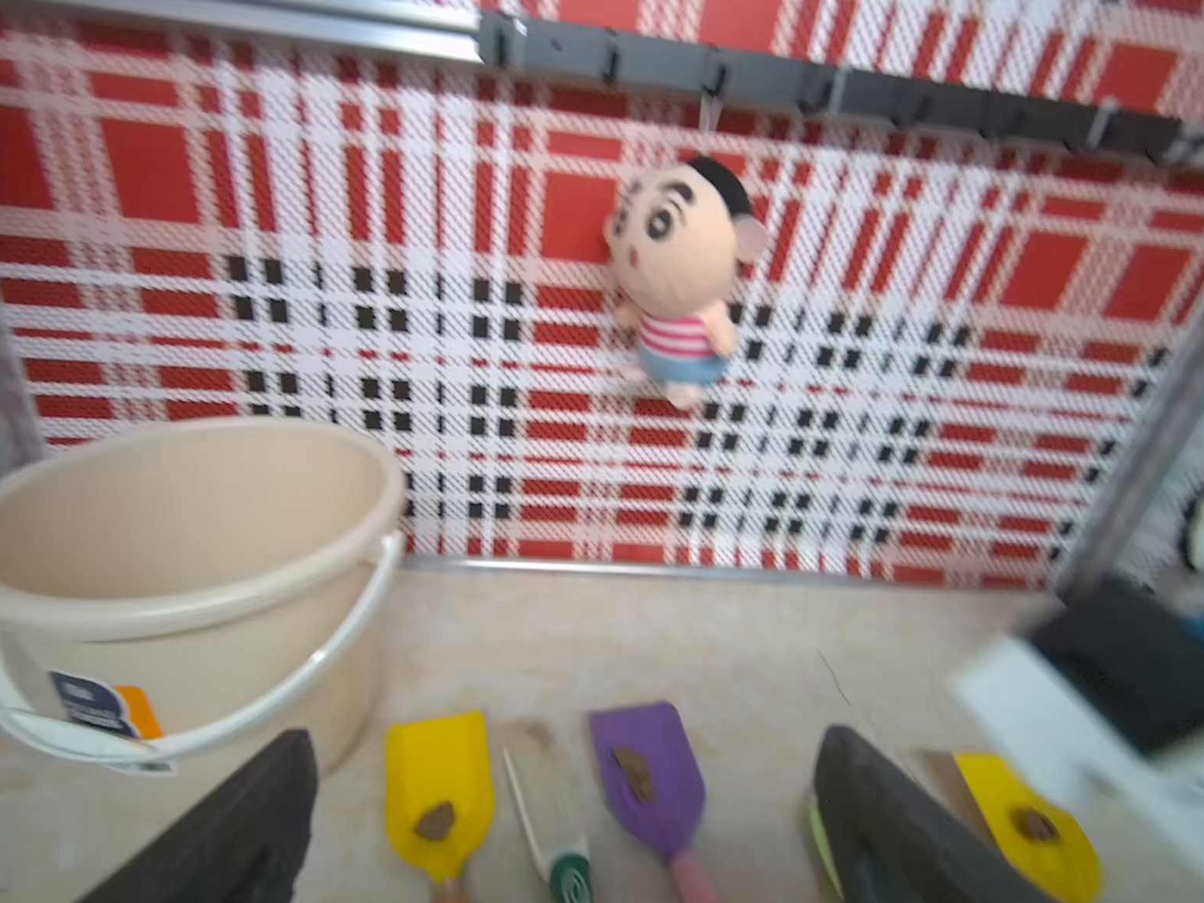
Prompt: Would the claim 'the purple blade at 659,821 sits to the left of the yellow blade at 438,766 from the camera's view' be accurate?
Response: No.

Prompt: Would a rightward swipe starting at the yellow blade at 438,766, as seen by the camera, head toward the purple blade at 659,821?
Response: Yes.

